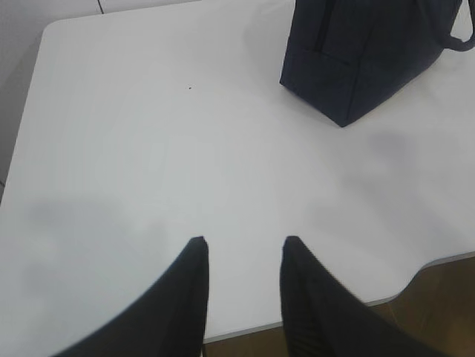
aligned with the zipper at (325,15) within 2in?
No.
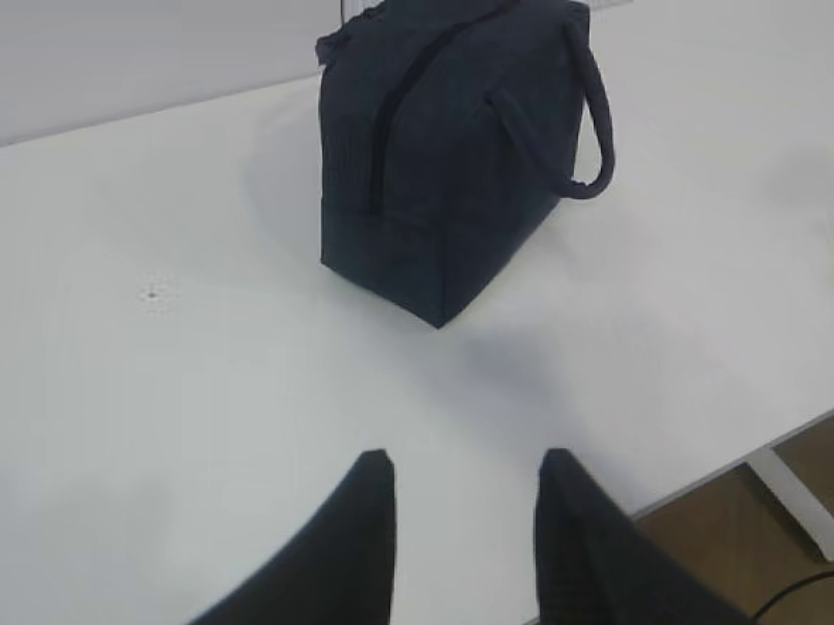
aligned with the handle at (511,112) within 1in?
No.
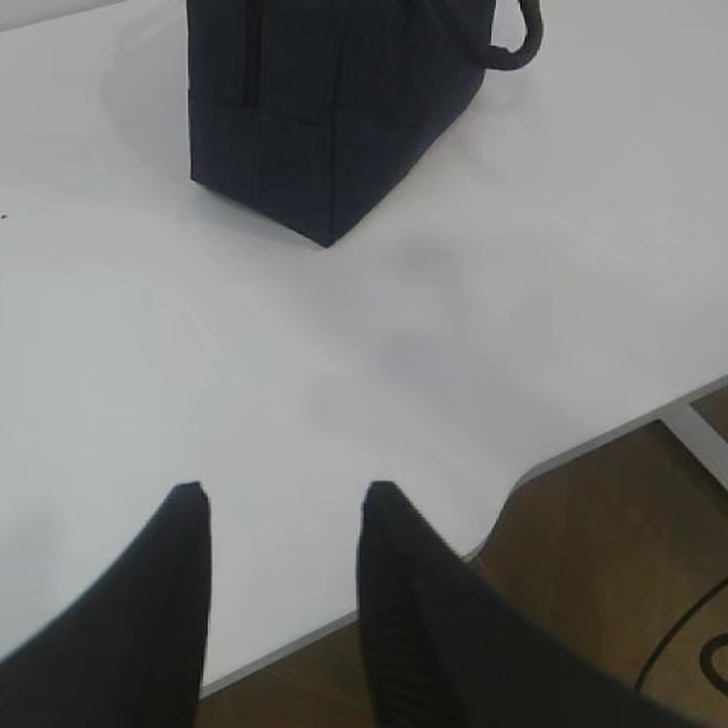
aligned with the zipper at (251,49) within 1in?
No.
